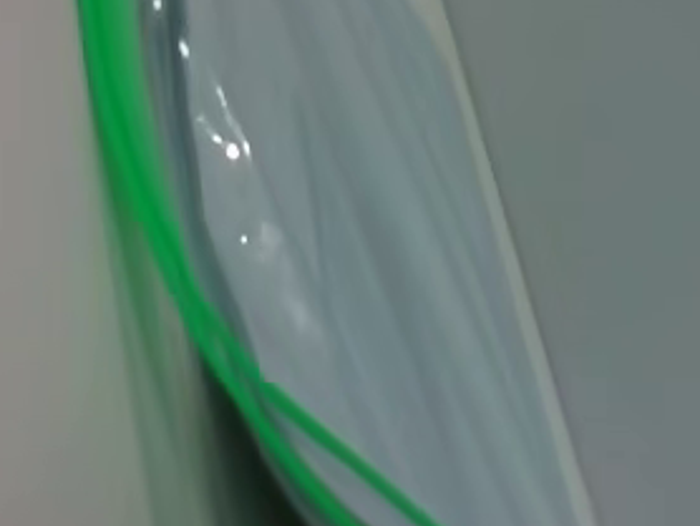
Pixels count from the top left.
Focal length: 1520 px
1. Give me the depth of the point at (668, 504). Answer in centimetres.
I'd say 44.4 cm.
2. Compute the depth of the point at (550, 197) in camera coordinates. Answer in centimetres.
It's roughly 47.9 cm from the lens.
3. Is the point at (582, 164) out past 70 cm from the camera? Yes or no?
no
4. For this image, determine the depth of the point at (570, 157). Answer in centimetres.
It's 47.9 cm away.
